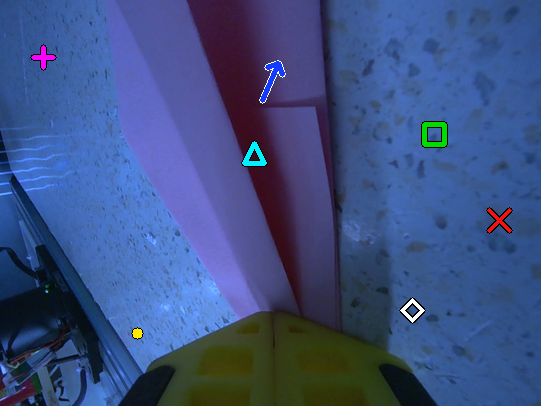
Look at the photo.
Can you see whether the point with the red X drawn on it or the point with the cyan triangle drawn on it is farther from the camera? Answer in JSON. {"result": "point with the cyan triangle drawn on it"}
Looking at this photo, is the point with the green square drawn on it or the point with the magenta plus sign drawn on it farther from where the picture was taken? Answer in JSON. {"result": "point with the magenta plus sign drawn on it"}
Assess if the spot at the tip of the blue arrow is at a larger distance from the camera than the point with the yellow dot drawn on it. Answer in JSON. {"result": false}
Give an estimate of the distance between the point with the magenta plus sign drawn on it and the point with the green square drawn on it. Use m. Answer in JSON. {"result_m": 0.242}
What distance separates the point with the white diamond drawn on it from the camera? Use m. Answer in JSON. {"result_m": 0.062}
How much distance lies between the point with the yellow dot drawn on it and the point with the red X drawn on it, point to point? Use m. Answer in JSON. {"result_m": 0.214}
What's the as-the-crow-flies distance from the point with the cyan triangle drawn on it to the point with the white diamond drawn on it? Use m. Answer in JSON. {"result_m": 0.048}
